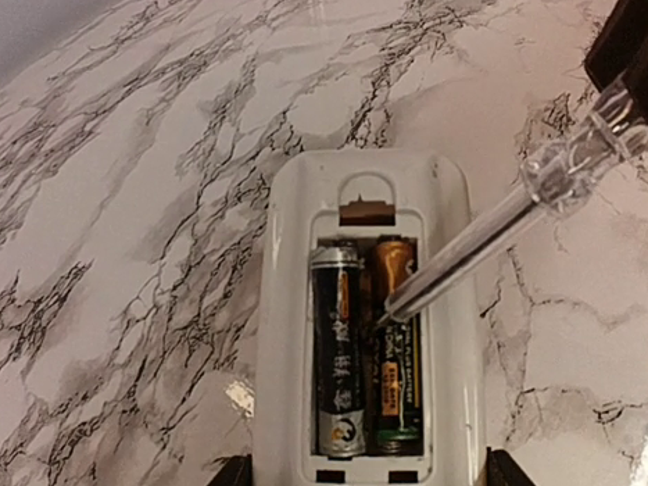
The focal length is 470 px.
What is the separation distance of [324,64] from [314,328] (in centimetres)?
26.2

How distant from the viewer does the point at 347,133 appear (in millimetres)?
266

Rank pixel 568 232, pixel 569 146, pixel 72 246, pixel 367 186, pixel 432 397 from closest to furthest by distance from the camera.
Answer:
1. pixel 569 146
2. pixel 432 397
3. pixel 367 186
4. pixel 568 232
5. pixel 72 246

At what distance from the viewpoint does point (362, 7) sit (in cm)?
35.9

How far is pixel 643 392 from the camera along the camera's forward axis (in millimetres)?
154

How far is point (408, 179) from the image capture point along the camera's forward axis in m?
0.105

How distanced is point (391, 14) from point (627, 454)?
343 mm

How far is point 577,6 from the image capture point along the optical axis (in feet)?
1.089

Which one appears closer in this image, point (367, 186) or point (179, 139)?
point (367, 186)

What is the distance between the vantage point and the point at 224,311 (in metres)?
0.210

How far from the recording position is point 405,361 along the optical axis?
8.9 cm

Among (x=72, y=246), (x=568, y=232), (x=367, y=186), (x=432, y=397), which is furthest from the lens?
(x=72, y=246)

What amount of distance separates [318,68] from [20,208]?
9.10 inches

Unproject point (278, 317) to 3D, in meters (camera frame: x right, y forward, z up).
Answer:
(-0.010, 0.096, -0.015)

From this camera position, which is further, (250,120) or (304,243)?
(250,120)

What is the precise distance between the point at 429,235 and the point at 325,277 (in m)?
0.024

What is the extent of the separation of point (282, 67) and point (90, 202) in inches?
6.33

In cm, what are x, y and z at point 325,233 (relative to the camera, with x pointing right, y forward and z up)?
(0.0, 10.1, 0.2)

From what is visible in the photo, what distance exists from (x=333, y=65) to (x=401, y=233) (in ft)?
0.799

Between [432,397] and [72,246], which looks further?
[72,246]

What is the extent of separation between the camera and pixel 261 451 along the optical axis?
0.086 metres

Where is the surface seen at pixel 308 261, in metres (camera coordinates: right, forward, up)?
(-0.003, 0.099, -0.004)

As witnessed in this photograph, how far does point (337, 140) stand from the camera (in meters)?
0.263
